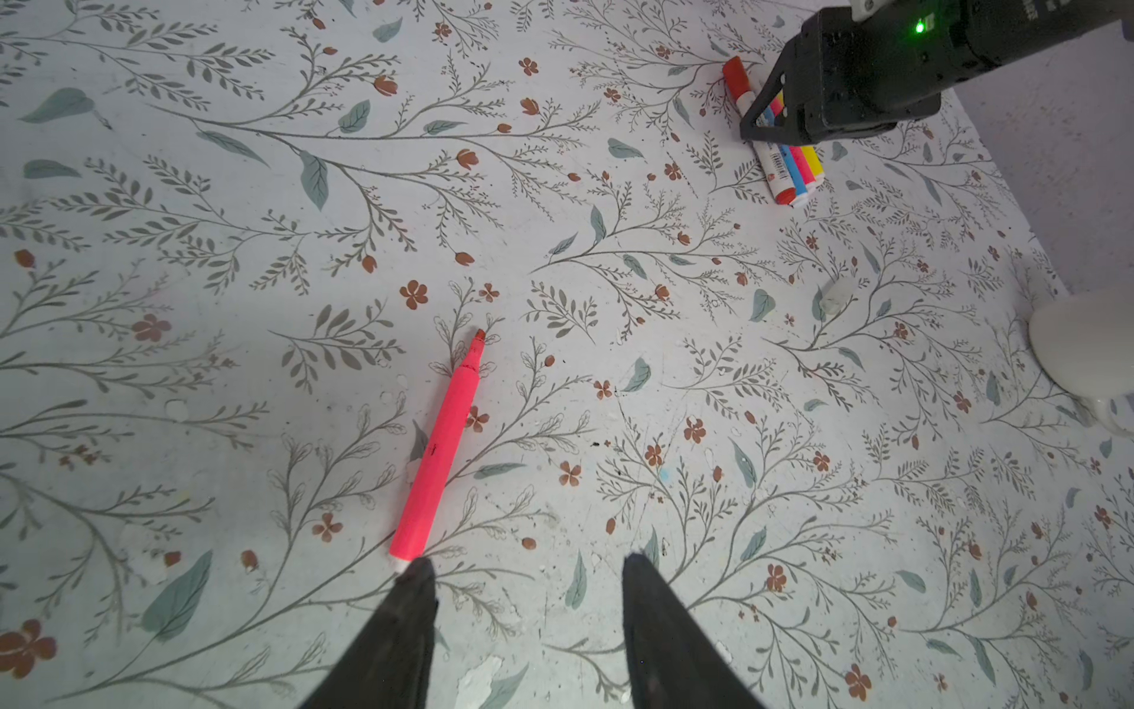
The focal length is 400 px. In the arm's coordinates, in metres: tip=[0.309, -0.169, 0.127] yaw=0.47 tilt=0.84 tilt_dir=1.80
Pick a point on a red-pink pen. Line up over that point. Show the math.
Red-pink pen: at (419, 513)
Where the gripper would land: (468, 538)
Gap right in the image ≈ -0.026 m
Gap up in the image ≈ 0.012 m
Image right, in the arm's axes = (cos(yaw), sin(yaw)) = (cos(0.47), sin(0.47)) = (0.892, 0.453)
Image up, in the arm's axes = (-sin(yaw), cos(yaw)) = (-0.453, 0.892)
Move = gap right * image right + gap up * image up = -0.026 * (0.892, 0.453) + 0.012 * (-0.453, 0.892) = (-0.029, -0.001) m
Target = tip + move = (0.309, -0.169) + (-0.029, -0.001) = (0.280, -0.170) m
Length of the move = sqrt((-0.029)^2 + (-0.001)^2) = 0.029 m
Lined up to begin with (within 0.02 m)? 0.029 >= 0.02, so no
